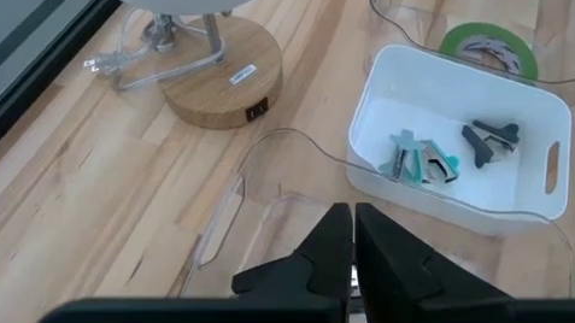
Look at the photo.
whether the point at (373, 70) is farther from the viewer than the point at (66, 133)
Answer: No.
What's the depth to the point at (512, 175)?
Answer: Roughly 41.5 cm from the viewpoint.
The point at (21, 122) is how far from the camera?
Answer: Its depth is about 45.6 cm.
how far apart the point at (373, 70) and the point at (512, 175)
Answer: Looks like 19.9 cm.
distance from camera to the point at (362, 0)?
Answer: 55.0 cm from the camera.
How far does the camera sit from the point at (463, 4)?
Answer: The point at (463, 4) sits about 54.9 cm away.
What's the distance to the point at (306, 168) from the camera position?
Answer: Depth: 43.2 cm.
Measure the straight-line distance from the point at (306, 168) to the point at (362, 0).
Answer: About 28.0 cm, straight-line.
